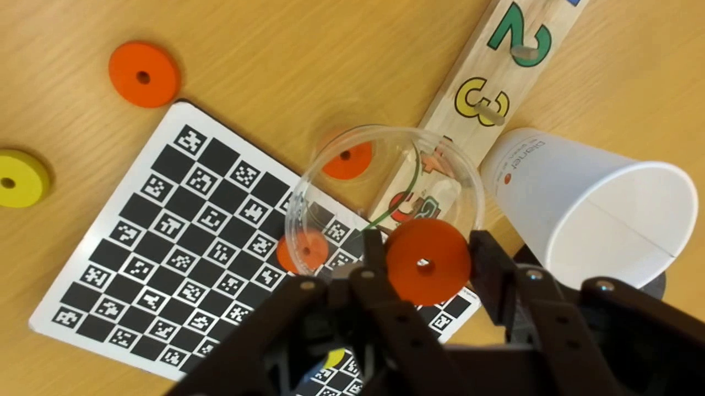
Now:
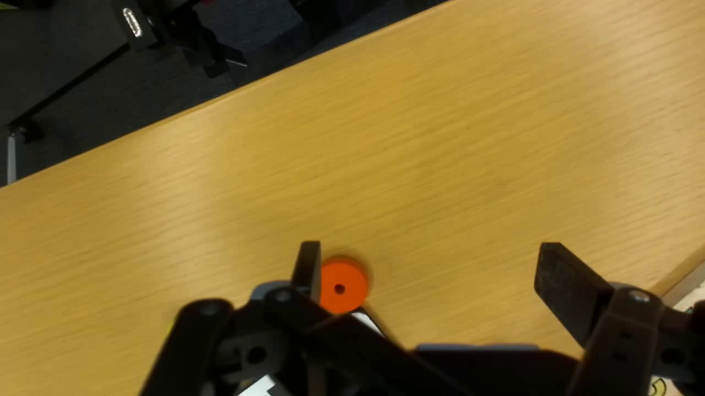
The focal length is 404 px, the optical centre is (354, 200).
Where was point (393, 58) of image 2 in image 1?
out of view
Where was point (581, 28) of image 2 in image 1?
out of view
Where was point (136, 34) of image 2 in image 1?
out of view
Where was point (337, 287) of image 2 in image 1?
[140, 75]
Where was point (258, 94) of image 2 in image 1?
out of view
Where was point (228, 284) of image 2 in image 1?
[21, 112]
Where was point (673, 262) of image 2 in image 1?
out of view
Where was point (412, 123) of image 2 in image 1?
out of view
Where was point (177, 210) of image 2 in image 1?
out of view
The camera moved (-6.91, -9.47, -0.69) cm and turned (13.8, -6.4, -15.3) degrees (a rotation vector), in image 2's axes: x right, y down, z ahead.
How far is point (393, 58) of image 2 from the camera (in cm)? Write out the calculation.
Same point in image 1: out of view, so can't triangulate
Depth by eye ≈ 23.4 cm
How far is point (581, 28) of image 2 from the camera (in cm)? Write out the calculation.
Same point in image 1: out of view, so can't triangulate
Depth by eye ≈ 22.7 cm
